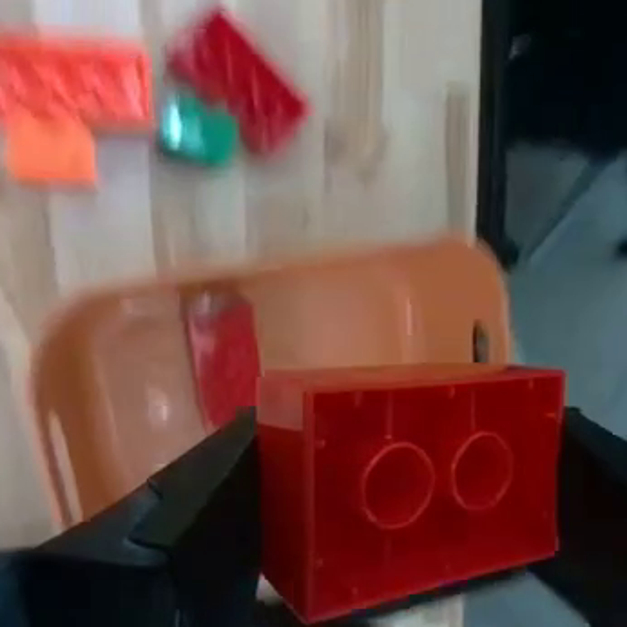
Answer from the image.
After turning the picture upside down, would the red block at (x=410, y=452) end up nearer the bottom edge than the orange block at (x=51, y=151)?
no
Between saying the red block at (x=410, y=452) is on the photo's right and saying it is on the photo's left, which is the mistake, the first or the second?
the second
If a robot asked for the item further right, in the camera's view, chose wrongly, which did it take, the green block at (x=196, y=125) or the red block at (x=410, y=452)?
the green block
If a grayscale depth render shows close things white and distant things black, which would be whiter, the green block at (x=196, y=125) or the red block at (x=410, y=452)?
the red block
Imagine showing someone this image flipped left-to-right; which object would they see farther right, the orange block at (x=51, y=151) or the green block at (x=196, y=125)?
the orange block
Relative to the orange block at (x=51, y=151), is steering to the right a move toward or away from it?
away from
